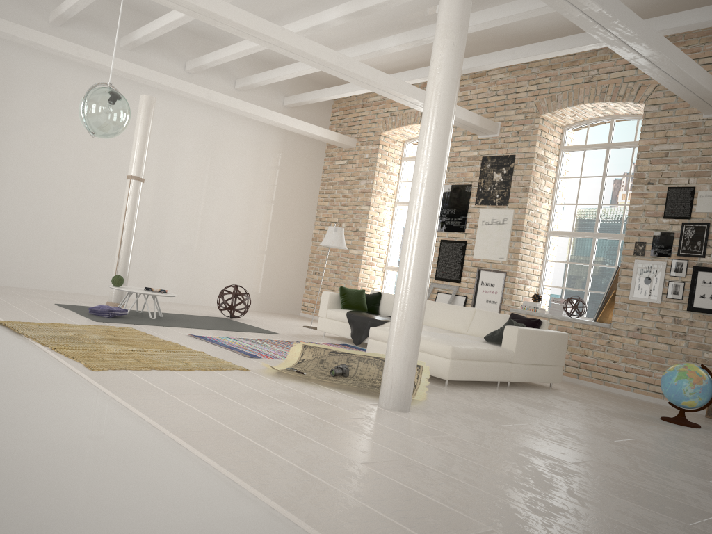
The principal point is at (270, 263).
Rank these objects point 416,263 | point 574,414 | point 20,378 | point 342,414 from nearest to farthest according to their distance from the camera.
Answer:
point 20,378
point 342,414
point 416,263
point 574,414

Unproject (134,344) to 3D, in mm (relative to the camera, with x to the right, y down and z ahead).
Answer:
(-1268, 753, 5780)

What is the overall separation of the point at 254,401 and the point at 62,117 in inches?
284

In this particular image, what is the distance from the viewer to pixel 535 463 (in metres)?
3.69

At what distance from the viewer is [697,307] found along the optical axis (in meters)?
7.22

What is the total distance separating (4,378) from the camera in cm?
385

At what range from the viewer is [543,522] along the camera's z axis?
2689 mm

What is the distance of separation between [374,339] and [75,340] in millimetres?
3237

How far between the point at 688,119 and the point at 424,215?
515 cm

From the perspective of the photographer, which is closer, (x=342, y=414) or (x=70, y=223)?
(x=342, y=414)

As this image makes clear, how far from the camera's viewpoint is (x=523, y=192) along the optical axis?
9.21 meters

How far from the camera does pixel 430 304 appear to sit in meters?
8.72

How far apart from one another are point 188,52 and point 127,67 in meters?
1.88

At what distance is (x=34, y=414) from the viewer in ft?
10.5

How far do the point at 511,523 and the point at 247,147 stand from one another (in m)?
9.92

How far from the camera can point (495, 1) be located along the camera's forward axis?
8071 mm

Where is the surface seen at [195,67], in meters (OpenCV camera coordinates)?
(-1.30, -3.38, 10.64)

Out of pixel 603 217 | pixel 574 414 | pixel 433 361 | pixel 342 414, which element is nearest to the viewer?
pixel 342 414

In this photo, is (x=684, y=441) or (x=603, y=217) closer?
(x=684, y=441)

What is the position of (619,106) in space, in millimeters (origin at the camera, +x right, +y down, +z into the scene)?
(4744, -2143, 8419)

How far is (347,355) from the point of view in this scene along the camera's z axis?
6072mm

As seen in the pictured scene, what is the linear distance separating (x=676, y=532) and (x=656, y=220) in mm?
5954

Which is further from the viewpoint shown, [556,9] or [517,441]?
[556,9]
